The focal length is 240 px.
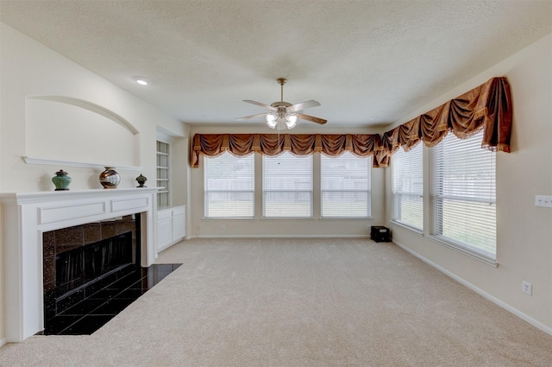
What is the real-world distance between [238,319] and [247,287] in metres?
0.73

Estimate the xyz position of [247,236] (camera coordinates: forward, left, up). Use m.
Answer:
(5.73, 0.66, -1.24)

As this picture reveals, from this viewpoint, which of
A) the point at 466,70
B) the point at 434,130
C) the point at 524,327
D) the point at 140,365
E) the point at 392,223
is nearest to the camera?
the point at 140,365

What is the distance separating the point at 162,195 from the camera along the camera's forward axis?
5.44 metres

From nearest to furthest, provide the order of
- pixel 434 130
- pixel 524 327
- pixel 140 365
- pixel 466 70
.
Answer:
pixel 140 365, pixel 524 327, pixel 466 70, pixel 434 130

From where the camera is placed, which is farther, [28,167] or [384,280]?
[384,280]

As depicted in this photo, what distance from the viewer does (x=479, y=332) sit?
2178 millimetres

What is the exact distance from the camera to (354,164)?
5.84 meters

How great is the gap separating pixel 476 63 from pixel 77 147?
458 cm

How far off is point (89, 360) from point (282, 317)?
1589mm

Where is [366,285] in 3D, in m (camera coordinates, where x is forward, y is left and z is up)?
(3.15, -1.17, -1.31)

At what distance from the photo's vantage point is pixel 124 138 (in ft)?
11.8

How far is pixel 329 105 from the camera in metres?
4.12

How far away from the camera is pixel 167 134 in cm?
517

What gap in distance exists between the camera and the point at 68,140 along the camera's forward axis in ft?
8.90

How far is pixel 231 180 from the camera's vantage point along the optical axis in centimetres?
581

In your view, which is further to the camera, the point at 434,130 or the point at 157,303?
the point at 434,130

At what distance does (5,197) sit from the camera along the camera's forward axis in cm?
198

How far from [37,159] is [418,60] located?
3.92 m

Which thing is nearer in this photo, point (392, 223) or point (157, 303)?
point (157, 303)

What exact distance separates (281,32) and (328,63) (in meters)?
0.76

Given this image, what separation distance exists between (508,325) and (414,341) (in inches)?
40.1

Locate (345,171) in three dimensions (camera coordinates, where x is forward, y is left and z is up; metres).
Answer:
(5.84, -1.66, 0.29)
